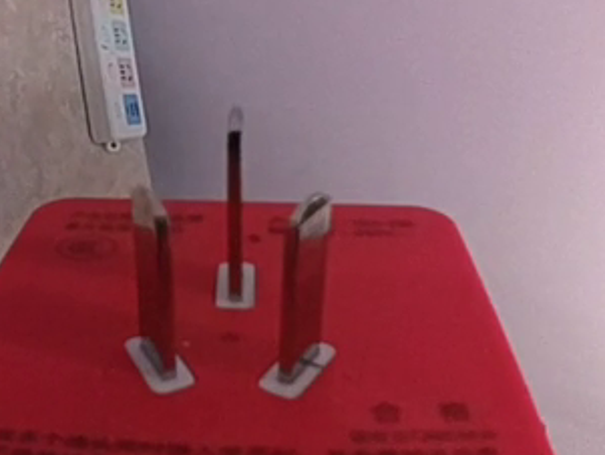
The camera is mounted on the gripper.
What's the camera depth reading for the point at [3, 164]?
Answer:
Roughly 58 centimeters from the viewpoint.
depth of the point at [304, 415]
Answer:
6 centimeters from the camera.
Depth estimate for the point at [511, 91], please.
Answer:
Maybe 81 centimeters.
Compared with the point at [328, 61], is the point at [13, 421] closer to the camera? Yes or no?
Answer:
Yes
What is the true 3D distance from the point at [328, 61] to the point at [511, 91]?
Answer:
Best guess: 22 centimeters.
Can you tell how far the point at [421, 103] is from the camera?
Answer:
About 84 centimeters.
